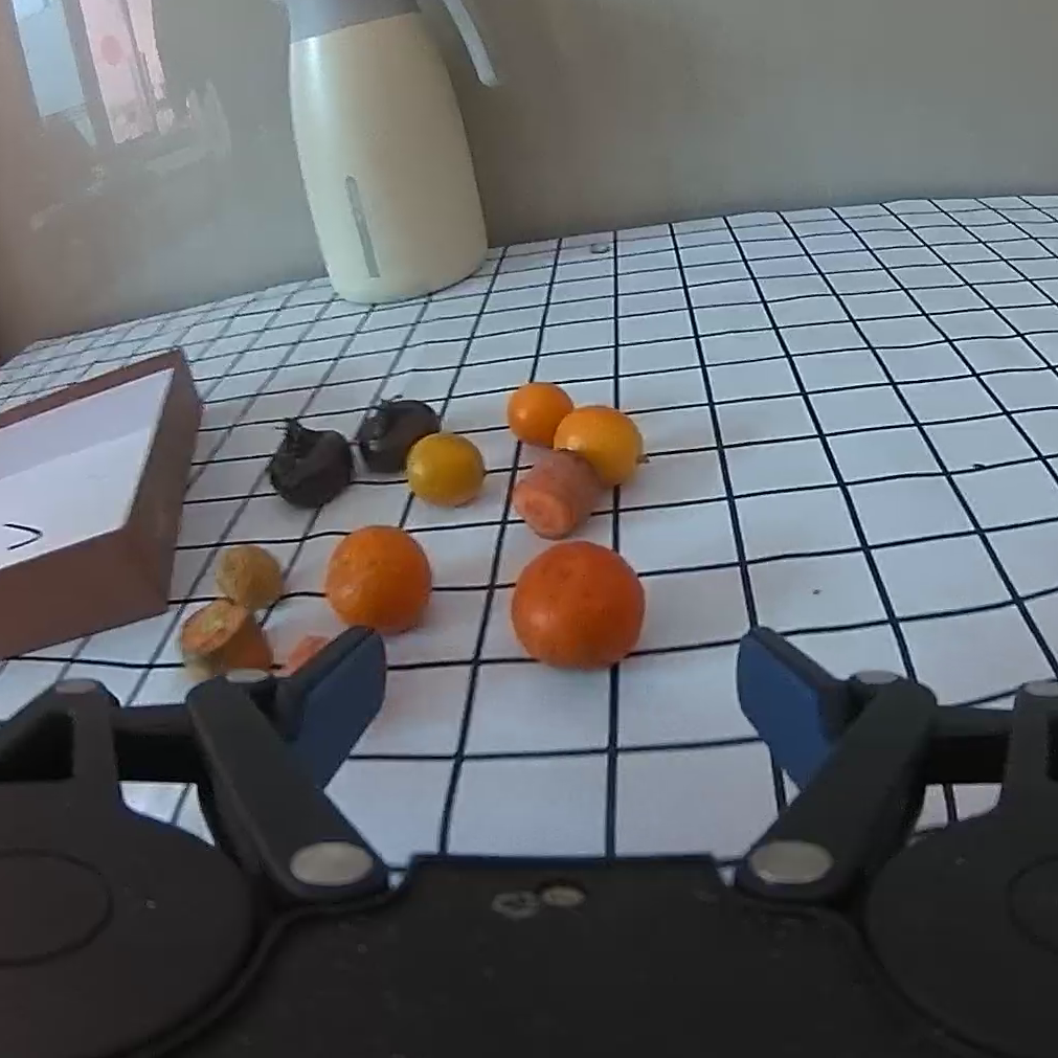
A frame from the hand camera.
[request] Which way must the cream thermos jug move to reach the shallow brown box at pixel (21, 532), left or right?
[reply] Left
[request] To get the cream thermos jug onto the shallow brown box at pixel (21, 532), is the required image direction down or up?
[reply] Down
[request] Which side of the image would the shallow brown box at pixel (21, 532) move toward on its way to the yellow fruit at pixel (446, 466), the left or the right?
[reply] Right
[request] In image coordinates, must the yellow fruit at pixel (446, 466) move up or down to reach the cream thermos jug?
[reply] Up
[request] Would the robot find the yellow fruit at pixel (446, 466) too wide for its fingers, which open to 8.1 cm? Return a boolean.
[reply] False
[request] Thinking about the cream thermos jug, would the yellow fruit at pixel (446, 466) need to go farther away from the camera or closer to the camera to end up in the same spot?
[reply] Farther
